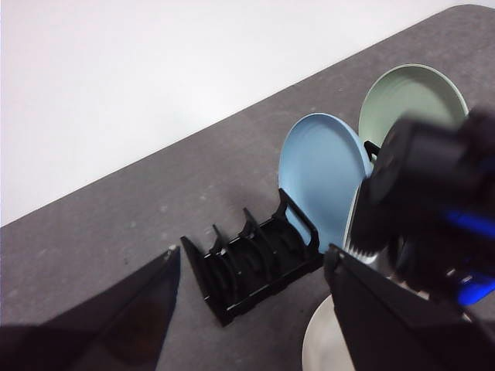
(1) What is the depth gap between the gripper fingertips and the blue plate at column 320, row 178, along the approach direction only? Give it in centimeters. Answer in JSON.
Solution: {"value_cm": 39.0}
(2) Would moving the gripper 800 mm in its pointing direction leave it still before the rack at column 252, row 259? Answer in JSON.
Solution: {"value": false}
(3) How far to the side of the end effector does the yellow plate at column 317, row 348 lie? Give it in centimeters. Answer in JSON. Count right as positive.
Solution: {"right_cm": 8.0}
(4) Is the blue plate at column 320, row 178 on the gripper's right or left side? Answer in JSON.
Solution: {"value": "right"}
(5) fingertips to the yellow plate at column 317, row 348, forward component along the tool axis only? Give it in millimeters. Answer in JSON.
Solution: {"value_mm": 227}
